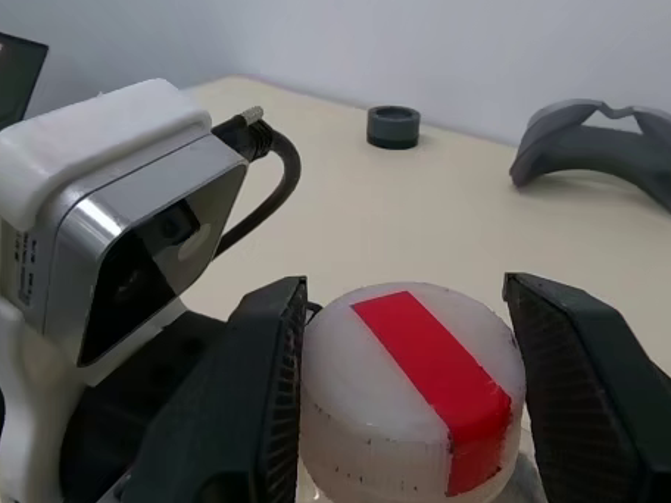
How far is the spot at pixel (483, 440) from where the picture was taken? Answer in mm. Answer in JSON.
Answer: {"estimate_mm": 84}
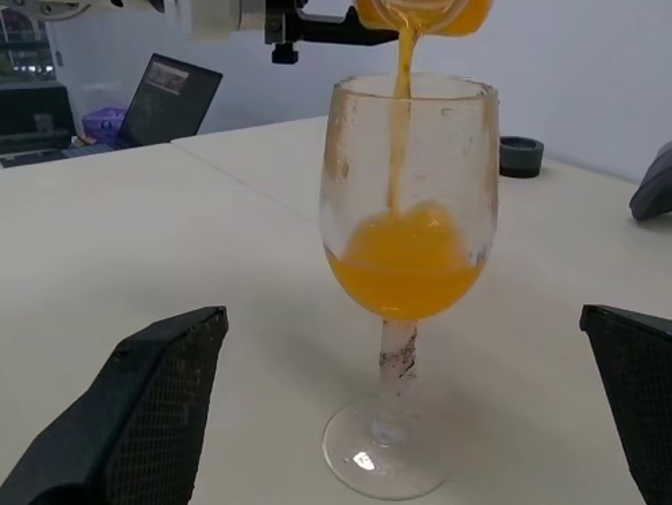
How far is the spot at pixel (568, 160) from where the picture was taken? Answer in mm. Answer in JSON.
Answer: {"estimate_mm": 706}
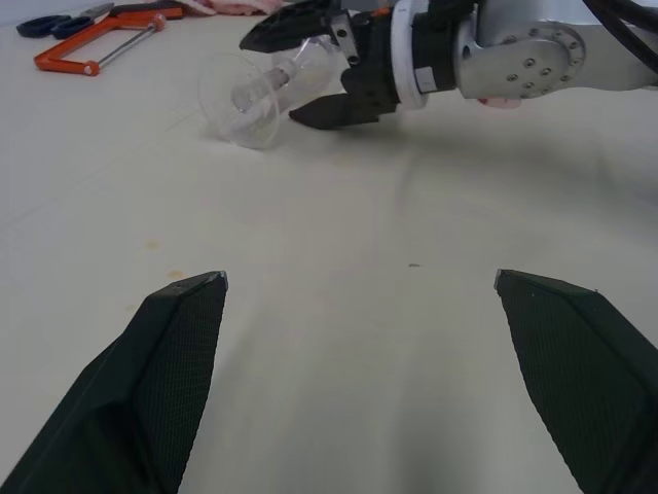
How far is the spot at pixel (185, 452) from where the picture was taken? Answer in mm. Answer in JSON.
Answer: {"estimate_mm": 74}
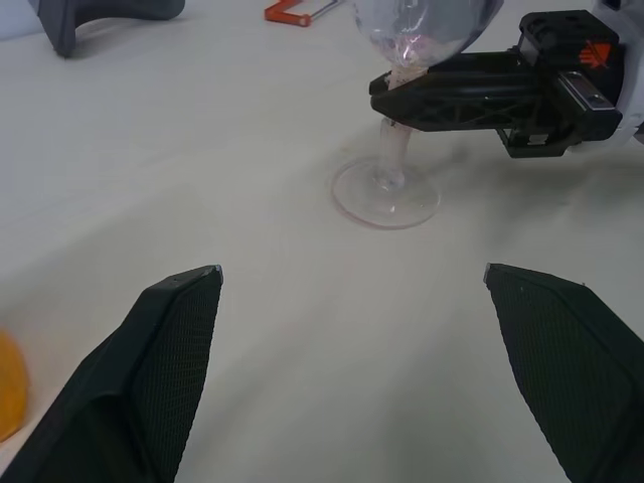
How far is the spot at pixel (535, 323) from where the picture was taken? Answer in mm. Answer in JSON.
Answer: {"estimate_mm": 81}
